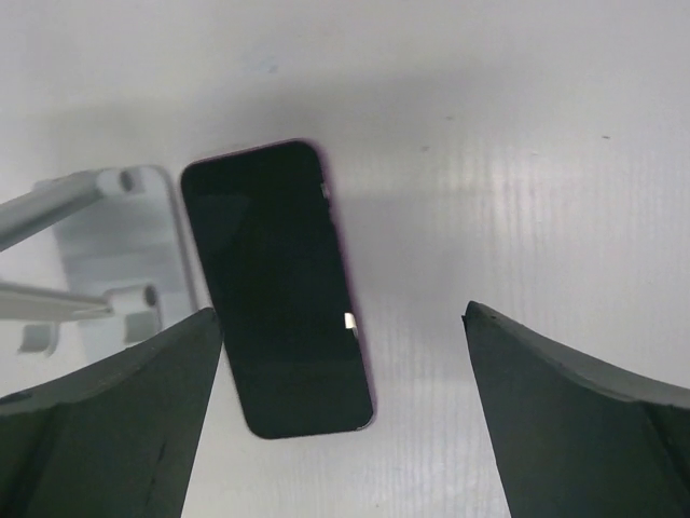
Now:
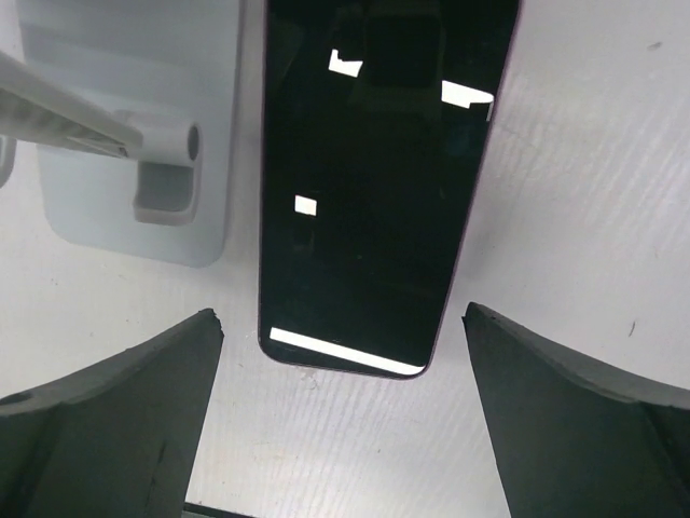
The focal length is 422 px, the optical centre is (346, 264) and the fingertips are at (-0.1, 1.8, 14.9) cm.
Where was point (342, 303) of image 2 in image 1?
[295, 379]
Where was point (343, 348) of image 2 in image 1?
[309, 415]
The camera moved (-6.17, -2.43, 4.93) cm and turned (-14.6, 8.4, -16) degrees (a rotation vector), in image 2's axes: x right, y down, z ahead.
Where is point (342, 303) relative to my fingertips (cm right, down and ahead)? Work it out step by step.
Same point in image 1: (295, 379)
Lens distortion: small
Corrected for the turn = (295, 379) rotated by (14.6, -8.4, 16) degrees = (219, 245)
Disparity in x = 219 − 342 = -123 px
Pixels from centre = 219 − 346 = -127 px
Depth = (focal length × move right − pixels from centre × move ahead) / disparity = (422 × (-6.17) − (-127) × 4.93) / (-123) = (-2603.74 − (-626.11)) / (-123) = -1977.63 / (-123) = 16.1 cm
Right of the camera = (x − centre x) × depth / focal length = (342 − 346) × 16.1 / 422 = -0.2 cm
Down from the camera = (y − centre y) × depth / focal length = (303 − 264) × 16.1 / 422 = 1.5 cm
Offset = (right, down, depth) − fingertips = (-0.2, 1.5, 16.1) − (-0.1, 1.8, 14.9) = (-0.1, -0.3, 1.2) cm
Between the fingers? maybe
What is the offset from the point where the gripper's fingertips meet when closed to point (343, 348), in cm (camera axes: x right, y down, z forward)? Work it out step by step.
Same point in image 1: (309, 415)
Lens distortion: small
Corrected for the turn = (309, 415) rotated by (14.6, -8.4, 16) degrees = (224, 281)
Disparity in x = 224 − 343 = -119 px
Pixels from centre = 224 − 346 = -122 px
Depth = (focal length × move right − pixels from centre × move ahead) / disparity = (422 × (-6.17) − (-122) × 4.93) / (-119) = (-2603.74 − (-601.46)) / (-119) = -2002.28 / (-119) = 16.8 cm
Right of the camera = (x − centre x) × depth / focal length = (343 − 346) × 16.8 / 422 = -0.1 cm
Down from the camera = (y − centre y) × depth / focal length = (348 − 264) × 16.8 / 422 = 3.3 cm
Offset = (right, down, depth) − fingertips = (-0.1, 3.3, 16.8) − (-0.1, 1.8, 14.9) = (0.0, 1.5, 1.9) cm
Between the fingers? no
